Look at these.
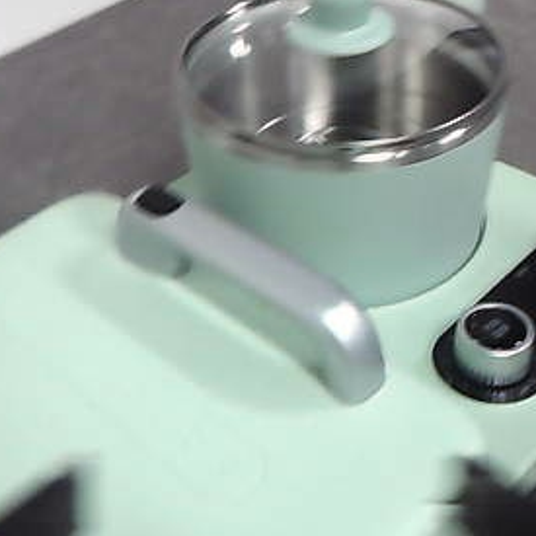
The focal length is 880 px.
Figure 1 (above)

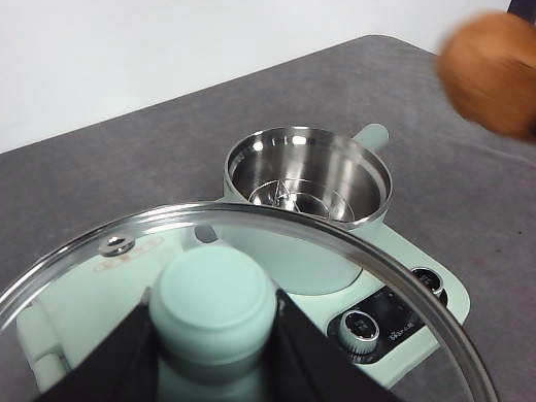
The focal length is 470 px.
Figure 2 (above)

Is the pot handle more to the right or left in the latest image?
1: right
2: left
1

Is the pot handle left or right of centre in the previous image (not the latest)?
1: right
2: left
2

